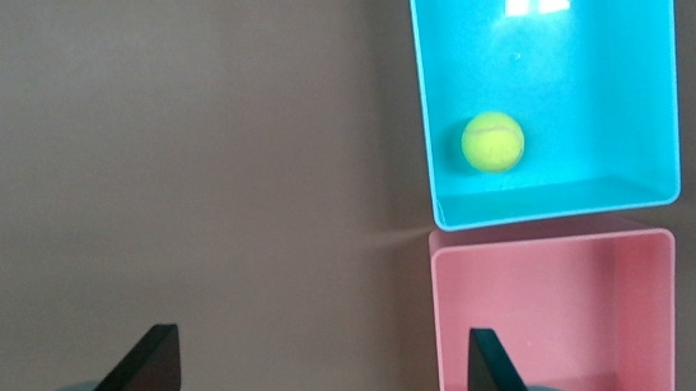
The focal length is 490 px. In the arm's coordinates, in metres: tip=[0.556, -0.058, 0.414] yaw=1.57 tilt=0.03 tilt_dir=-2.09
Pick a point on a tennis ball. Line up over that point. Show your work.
Tennis ball: at (491, 138)
Going straight down, the gripper lands at: (358, 175)
Gap right in the image ≈ 0.142 m
Gap up in the image ≈ 0.045 m
Image right, in the arm's axes = (cos(yaw), sin(yaw)) = (cos(1.57), sin(1.57)) = (0.001, 1.000)
Image up, in the arm's axes = (-sin(yaw), cos(yaw)) = (-1.000, 0.001)
Move = gap right × image right + gap up × image up = 0.142 × (0.001, 1.000) + 0.045 × (-1.000, 0.001) = (-0.045, 0.142) m
Target = tip + move = (0.556, -0.058) + (-0.045, 0.142) = (0.511, 0.084) m
Length of the move = √((-0.045)² + 0.142²) = 0.149 m
Already lined up (within 0.02 m)? 0.149 ≥ 0.02, so no
